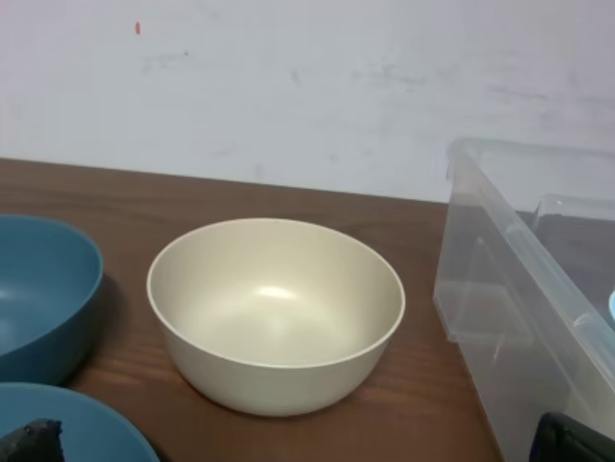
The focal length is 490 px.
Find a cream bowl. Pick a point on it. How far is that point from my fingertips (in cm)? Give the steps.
Where the fingertips would meet: at (284, 441), depth ~ 9.5 cm
Cream bowl: at (276, 296), depth ~ 40.0 cm
Ahead = object depth - fingertip depth = 40.0 - 9.5 = 30.5 cm
Right of the fingertips ~ -0.9 cm
Down from the fingertips ~ -1.1 cm
Straight-line distance = sqrt(ahead**2 + right**2 + down**2) = sqrt(30.5**2 + (-0.9)**2 + (-1.1)**2) = 30.5 cm
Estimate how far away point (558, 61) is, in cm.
52.0
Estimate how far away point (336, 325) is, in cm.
37.7
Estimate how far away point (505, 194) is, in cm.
40.0
